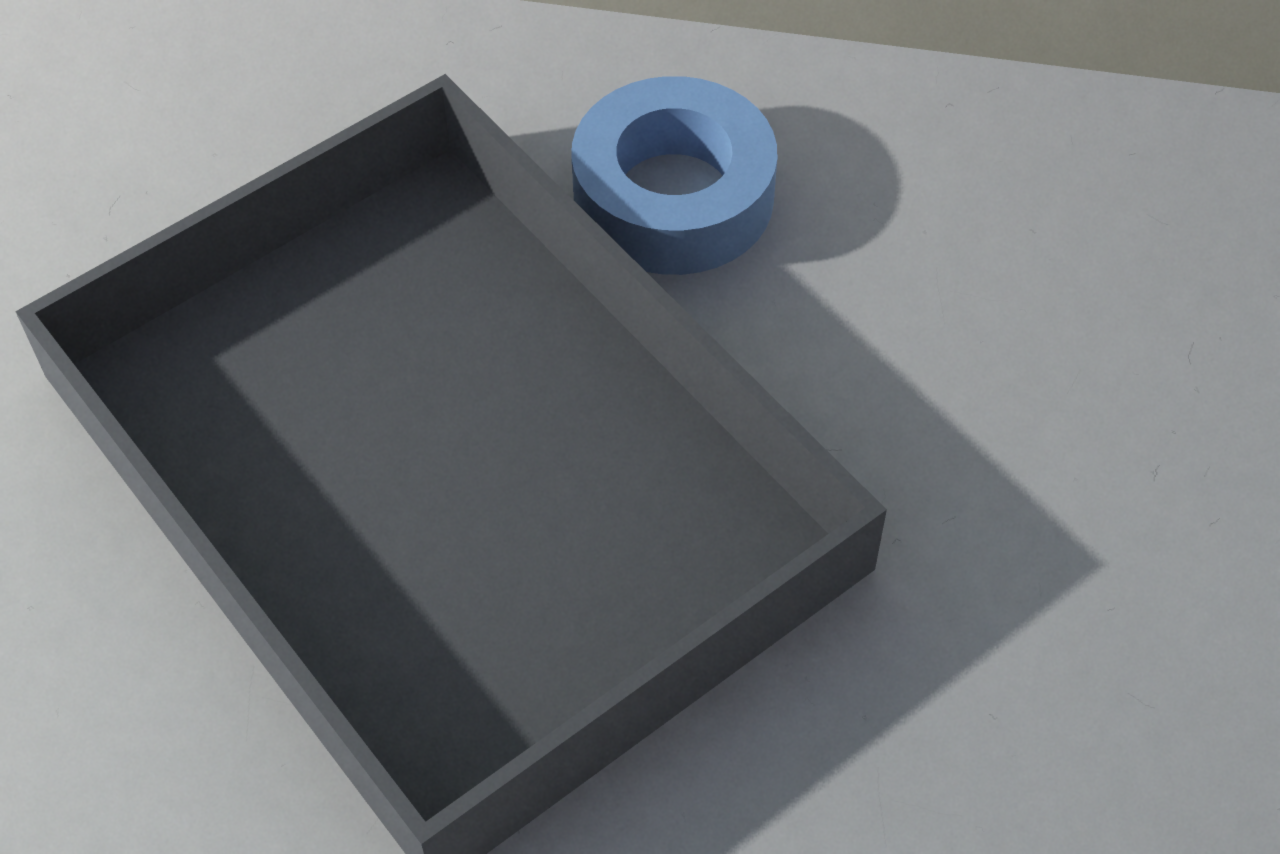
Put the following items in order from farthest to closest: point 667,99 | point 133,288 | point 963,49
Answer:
point 963,49, point 667,99, point 133,288

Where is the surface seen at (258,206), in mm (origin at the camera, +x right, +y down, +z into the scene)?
(-102, -59, 506)

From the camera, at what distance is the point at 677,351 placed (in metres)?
0.487

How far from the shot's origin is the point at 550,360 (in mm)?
501

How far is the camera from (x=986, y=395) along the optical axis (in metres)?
0.498

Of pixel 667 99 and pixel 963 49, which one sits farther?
pixel 963 49

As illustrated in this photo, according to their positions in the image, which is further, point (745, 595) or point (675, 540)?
point (675, 540)

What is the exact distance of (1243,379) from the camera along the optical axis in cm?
50.0

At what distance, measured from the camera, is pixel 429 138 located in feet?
1.751

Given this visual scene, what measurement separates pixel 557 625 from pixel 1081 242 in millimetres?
187

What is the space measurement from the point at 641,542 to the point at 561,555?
0.020m

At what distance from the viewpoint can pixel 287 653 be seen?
1.394 ft

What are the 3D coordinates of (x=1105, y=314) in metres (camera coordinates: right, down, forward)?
(0.126, -0.030, 0.512)

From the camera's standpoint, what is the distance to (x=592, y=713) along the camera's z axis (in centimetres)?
41.6

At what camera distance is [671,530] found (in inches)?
18.58

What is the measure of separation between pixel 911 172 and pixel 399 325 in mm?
153

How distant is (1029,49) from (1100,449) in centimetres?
39.8
